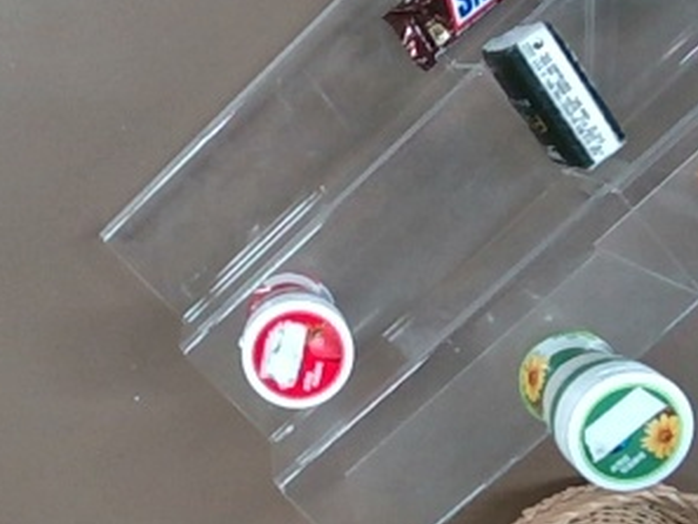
Q1. Let me check the distance from the spot at column 614, row 205 to the spot at column 19, row 308. (Unit: centimetres)
A1. Roughly 36.8 centimeters.

Q2. I want to know how far the spot at column 614, row 205 is from the camera. (Unit: centimetres)
A2. Roughly 52.7 centimeters.

Q3. Guess how far the spot at column 8, row 198 is from the lens. (Unit: centimetres)
A3. Roughly 57.7 centimeters.

Q4. Tell me how far into the scene the spot at column 522, row 480 sits, measured from the camera. (Unit: centimetres)
A4. Roughly 65.5 centimeters.

Q5. How far into the scene is the spot at column 66, row 513, counting from the camera in centimetres?
A5. Roughly 61.8 centimeters.

Q6. What is the Euclidean distance between the spot at column 66, row 513 and the spot at column 487, row 236 in centimetres?
A6. Roughly 33.9 centimeters.

Q7. Estimate the camera's range to the spot at column 19, row 308. (Unit: centimetres)
A7. Roughly 59.0 centimeters.

